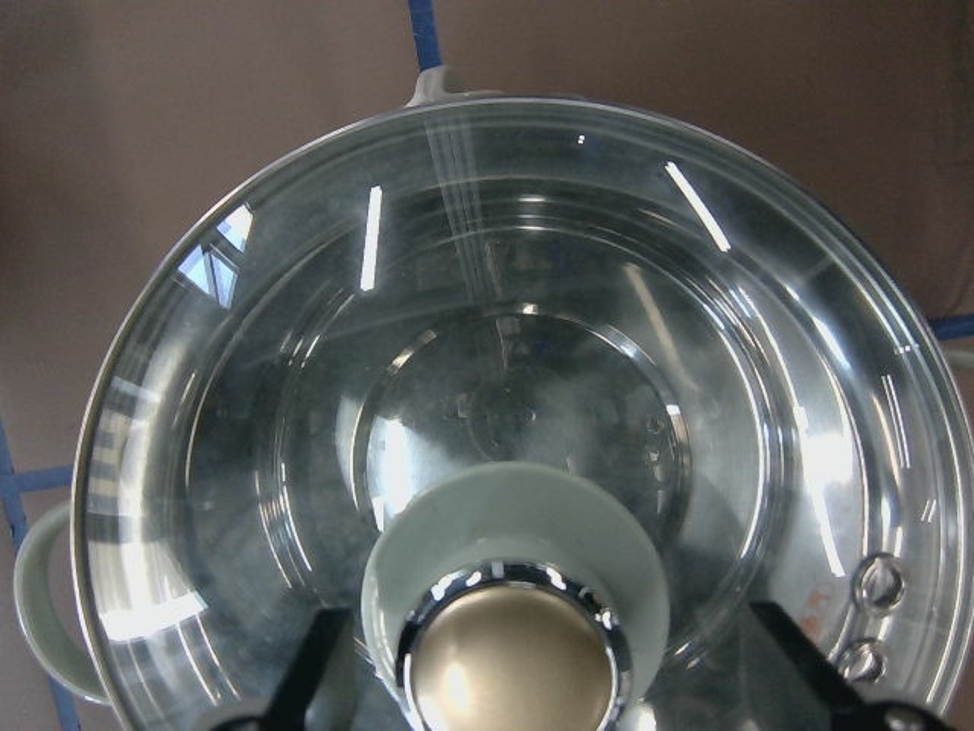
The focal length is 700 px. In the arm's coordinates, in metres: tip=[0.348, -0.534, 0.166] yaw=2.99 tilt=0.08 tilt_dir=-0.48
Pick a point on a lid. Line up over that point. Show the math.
Lid: at (766, 379)
Spot straight below the gripper: (543, 625)
Offset right in the picture ≈ 0.076 m
Offset up in the picture ≈ 0.047 m
Picture right, in the arm's axes = (cos(yaw), sin(yaw)) = (cos(2.99), sin(2.99)) = (-0.989, 0.151)
Picture up, in the arm's axes = (-sin(yaw), cos(yaw)) = (-0.151, -0.989)
Move = offset right * picture right + offset up * picture up = 0.076 * (-0.989, 0.151) + 0.047 * (-0.151, -0.989) = (-0.082, -0.035) m
Target = tip + move = (0.348, -0.534) + (-0.082, -0.035) = (0.266, -0.569) m
Length of the move = sqrt((-0.082)^2 + (-0.035)^2) = 0.089 m
Already lined up (within 0.02 m)? 0.089 >= 0.02, so no
